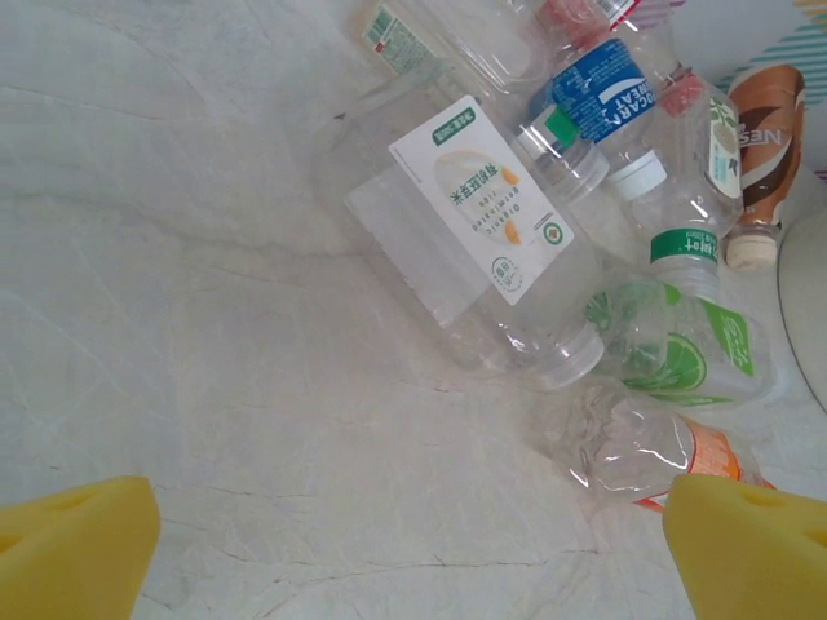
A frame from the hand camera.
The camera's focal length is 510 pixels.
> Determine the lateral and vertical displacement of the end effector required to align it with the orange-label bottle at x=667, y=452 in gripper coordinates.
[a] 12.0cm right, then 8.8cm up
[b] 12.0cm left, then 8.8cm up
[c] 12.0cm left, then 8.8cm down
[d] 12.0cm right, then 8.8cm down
d
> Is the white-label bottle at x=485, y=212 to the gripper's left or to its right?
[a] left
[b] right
b
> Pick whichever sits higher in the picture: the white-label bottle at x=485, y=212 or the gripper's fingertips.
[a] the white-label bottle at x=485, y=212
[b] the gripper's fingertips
a
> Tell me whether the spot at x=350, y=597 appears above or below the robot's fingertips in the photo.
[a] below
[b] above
a
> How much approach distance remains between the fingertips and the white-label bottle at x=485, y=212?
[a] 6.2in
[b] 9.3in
a
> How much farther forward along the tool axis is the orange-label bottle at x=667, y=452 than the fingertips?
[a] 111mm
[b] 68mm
a
